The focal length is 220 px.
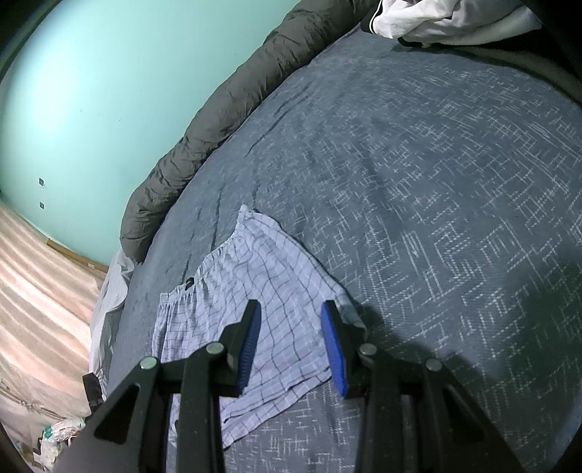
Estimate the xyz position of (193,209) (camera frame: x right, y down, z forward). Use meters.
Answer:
(-0.282, -0.120, 0.599)

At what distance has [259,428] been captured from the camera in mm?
135

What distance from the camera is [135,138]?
92.2 centimetres

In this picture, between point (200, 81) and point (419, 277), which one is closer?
point (419, 277)

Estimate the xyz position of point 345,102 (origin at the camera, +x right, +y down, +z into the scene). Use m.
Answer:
(0.078, -0.214, 0.268)

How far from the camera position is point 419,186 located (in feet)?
0.45

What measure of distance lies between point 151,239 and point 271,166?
942 millimetres

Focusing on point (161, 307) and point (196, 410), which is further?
point (161, 307)

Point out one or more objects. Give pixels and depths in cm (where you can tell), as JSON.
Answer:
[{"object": "grey rolled duvet", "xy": [218, 120], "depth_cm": 71.6}, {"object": "pale green wall", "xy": [91, 91]}, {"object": "gathered waistband", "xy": [204, 284], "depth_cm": 30.0}, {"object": "floor", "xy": [32, 291]}]

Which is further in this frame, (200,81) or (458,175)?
(200,81)

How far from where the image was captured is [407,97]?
0.588 feet

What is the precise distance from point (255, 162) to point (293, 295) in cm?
30.6

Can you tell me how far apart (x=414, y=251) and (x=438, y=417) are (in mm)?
98

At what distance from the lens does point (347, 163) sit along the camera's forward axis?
0.682 feet

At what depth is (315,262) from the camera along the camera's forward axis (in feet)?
0.60

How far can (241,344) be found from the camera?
84 millimetres

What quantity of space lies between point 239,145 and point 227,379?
2.036ft

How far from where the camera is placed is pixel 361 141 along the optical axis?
0.676ft
